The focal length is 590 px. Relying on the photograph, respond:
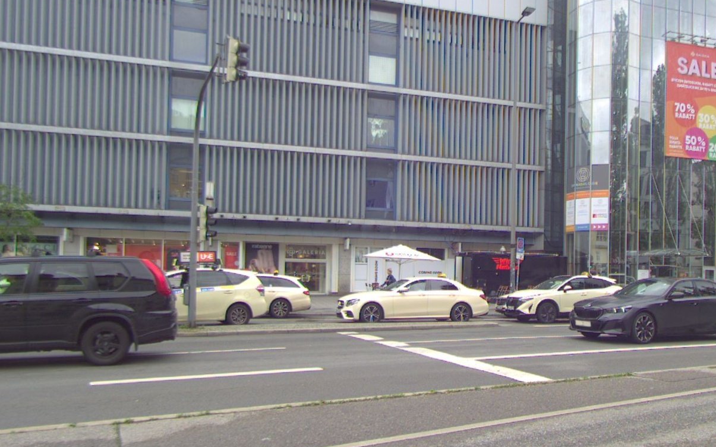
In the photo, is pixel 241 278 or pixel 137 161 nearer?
pixel 241 278

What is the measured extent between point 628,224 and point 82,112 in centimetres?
3130

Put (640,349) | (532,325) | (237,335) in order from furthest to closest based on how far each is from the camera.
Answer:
(532,325)
(237,335)
(640,349)

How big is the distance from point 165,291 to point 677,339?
10613mm

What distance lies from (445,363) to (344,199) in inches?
1073

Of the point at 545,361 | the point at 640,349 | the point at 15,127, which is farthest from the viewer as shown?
the point at 15,127

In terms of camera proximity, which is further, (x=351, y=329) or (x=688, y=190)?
(x=688, y=190)

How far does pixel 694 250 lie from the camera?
31761mm

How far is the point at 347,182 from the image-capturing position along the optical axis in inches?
1422

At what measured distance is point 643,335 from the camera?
12708 millimetres

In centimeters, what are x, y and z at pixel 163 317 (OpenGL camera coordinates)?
(-311, -148, -981)

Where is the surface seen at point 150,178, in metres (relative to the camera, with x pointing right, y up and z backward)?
(-11.44, 2.34, -34.32)

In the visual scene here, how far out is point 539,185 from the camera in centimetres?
3819

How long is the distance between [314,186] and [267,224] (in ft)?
11.5

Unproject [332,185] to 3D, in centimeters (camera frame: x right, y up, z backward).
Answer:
(-146, 219, -3622)

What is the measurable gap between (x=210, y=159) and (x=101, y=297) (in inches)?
1008

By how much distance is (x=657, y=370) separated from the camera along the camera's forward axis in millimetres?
7500

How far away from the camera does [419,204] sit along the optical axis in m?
36.5

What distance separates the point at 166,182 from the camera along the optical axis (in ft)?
113

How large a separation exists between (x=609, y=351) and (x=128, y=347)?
832cm

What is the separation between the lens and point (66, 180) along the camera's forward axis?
32.9 meters

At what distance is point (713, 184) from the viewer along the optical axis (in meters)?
34.5
